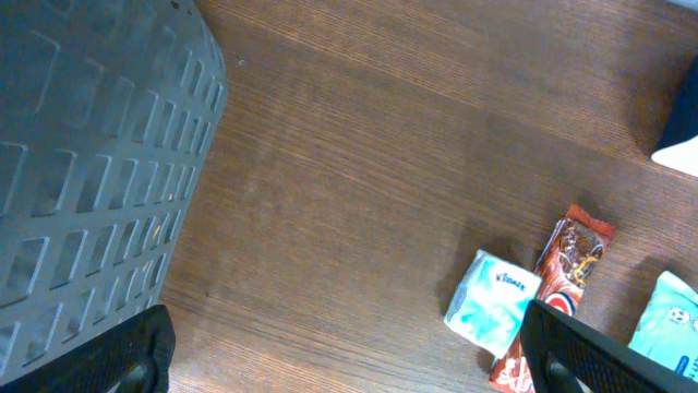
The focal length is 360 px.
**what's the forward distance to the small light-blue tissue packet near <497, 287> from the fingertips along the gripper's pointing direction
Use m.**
The remaining forward travel before the fingers are even with the small light-blue tissue packet near <497, 287> is 0.161 m.

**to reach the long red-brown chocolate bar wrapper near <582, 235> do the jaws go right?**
Yes

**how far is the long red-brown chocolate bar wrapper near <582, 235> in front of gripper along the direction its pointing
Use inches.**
The approach-axis offset between the TCP and the long red-brown chocolate bar wrapper near <582, 235> is 7.2 in.

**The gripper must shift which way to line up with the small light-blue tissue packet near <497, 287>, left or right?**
To line up with the small light-blue tissue packet near <497, 287>, the gripper must shift right.

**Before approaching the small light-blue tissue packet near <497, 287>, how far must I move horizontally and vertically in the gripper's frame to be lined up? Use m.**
The sideways and vertical offset from the gripper's axis to the small light-blue tissue packet near <497, 287> is 0.123 m right and 0.125 m down.

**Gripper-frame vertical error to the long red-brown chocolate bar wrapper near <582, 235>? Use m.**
For the arm to point straight at the long red-brown chocolate bar wrapper near <582, 235>, its up/down shift in the gripper frame is 0.087 m down.

